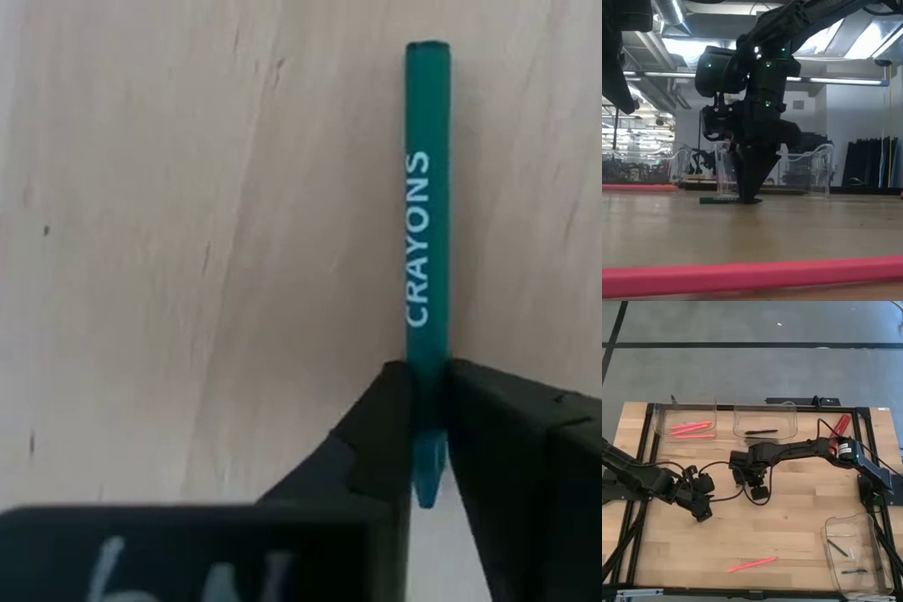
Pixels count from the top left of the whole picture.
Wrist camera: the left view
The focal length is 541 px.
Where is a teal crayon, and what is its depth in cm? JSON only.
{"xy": [428, 236], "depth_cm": 8.7}
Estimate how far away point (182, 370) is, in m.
0.10
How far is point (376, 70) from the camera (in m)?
0.09
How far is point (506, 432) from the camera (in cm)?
7.2
